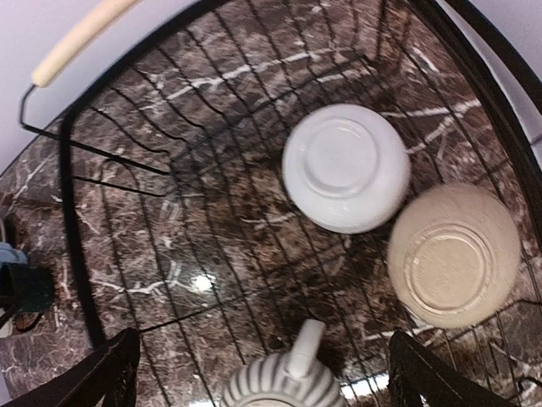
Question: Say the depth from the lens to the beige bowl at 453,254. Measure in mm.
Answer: 150mm

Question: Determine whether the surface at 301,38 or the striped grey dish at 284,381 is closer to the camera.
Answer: the striped grey dish at 284,381

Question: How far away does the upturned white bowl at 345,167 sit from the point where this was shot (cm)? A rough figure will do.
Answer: 20cm

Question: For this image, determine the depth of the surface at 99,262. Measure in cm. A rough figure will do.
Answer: 37cm

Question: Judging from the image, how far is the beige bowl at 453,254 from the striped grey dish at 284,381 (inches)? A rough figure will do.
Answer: 5in

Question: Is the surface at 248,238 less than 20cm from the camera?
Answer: no

